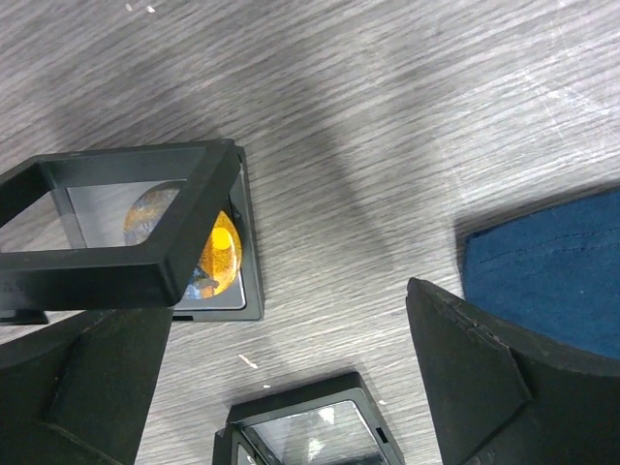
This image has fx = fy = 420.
camera depth of point (549,199) = 15.0 centimetres
closest between point (586,77) and point (17,221) = point (586,77)
greater camera distance (point (608,341), point (547,22)) = point (608,341)
point (446,207) z-depth = 15.2 centimetres
